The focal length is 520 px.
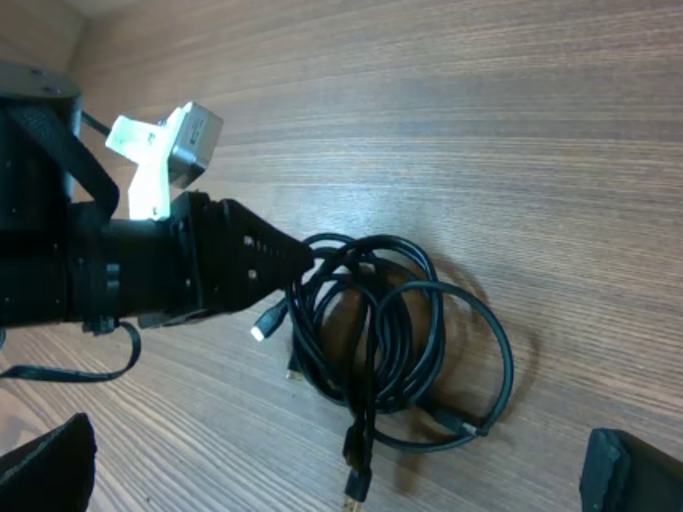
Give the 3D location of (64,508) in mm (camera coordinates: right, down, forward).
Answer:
(-46, 42, 85)

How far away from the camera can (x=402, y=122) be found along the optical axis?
42.1cm

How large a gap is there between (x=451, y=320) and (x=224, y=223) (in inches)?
6.23

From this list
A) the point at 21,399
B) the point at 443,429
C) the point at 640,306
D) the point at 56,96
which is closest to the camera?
the point at 56,96

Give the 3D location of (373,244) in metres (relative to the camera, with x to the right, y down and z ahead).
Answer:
(0.023, -0.008, 0.367)

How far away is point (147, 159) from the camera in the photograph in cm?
31.3

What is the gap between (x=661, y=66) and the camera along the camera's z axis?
1.031 feet

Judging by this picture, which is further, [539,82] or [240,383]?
[240,383]

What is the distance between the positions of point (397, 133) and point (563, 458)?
0.863ft

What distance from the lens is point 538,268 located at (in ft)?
1.046

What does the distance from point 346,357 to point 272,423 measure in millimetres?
83

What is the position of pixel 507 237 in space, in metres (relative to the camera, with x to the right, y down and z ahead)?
(0.108, -0.012, 0.337)

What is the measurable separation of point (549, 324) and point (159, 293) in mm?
223

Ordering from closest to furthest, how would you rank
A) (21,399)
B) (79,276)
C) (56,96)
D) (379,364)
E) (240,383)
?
(56,96), (79,276), (379,364), (240,383), (21,399)

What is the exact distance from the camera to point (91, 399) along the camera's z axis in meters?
0.547

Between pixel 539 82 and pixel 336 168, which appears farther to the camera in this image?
pixel 336 168

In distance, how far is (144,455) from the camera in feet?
1.545

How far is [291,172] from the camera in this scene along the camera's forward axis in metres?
0.477

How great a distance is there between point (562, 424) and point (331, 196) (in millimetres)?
248

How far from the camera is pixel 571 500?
0.269 meters

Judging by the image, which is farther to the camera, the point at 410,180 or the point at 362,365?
the point at 410,180

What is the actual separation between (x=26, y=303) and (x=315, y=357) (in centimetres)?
18.7

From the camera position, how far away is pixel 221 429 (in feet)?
1.399
